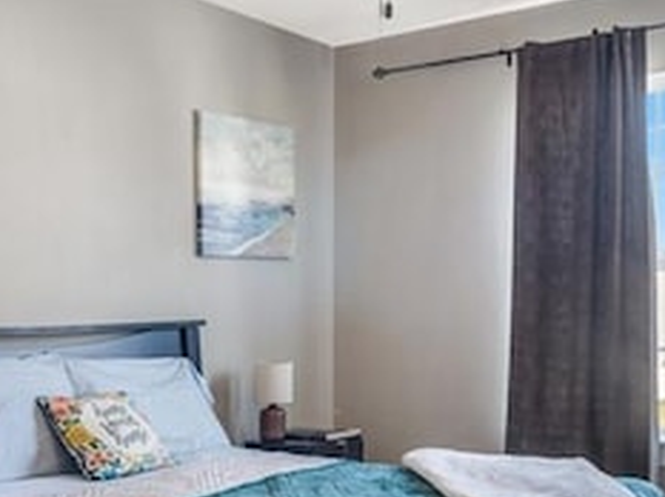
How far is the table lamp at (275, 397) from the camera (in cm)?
468.2
